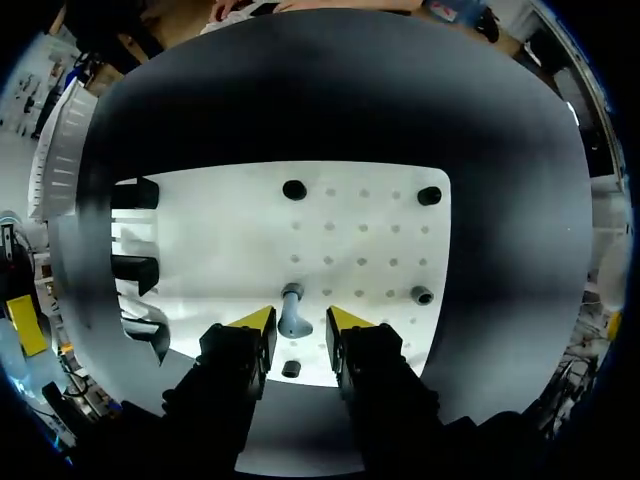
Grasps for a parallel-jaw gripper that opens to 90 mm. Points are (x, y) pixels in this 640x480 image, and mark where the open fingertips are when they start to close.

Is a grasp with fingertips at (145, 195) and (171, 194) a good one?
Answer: Yes

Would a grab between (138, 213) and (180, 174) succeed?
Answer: Yes

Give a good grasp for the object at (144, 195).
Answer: [[155, 225], [163, 166]]

